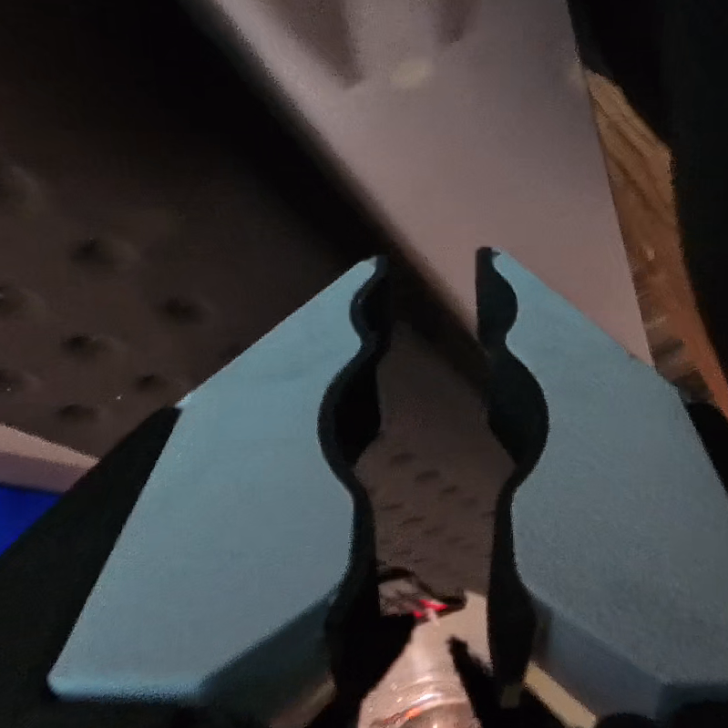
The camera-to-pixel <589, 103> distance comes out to 6.5 inches.
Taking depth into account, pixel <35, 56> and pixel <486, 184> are 4.2 inches apart.
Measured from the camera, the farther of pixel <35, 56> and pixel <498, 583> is pixel <35, 56>.
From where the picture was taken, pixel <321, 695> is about 2.9 inches away.
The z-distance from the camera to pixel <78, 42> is 4.3 inches.
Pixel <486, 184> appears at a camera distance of 7.1 inches.
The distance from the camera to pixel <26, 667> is 2.7 inches.
